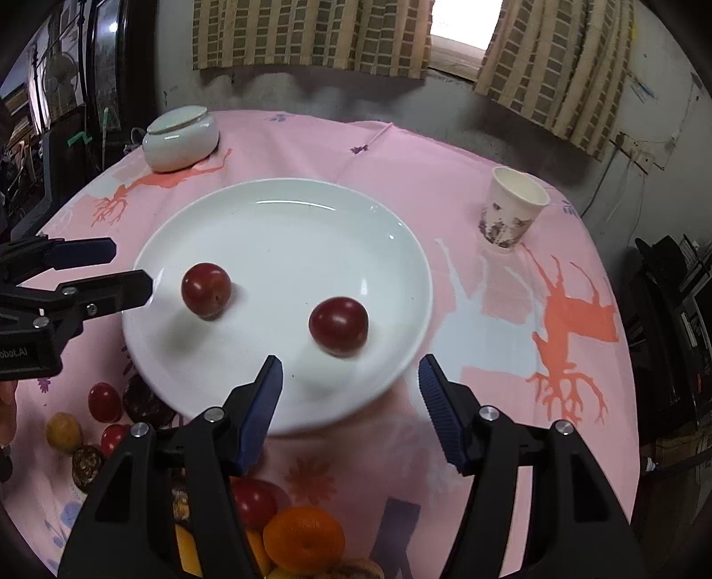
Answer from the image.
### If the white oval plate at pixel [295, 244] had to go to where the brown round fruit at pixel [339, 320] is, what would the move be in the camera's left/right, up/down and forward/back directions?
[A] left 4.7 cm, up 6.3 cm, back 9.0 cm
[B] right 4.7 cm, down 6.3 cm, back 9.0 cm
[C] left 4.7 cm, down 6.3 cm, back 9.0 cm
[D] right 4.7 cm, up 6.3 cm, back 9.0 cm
B

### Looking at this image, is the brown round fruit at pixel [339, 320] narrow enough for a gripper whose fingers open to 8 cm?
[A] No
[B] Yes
B

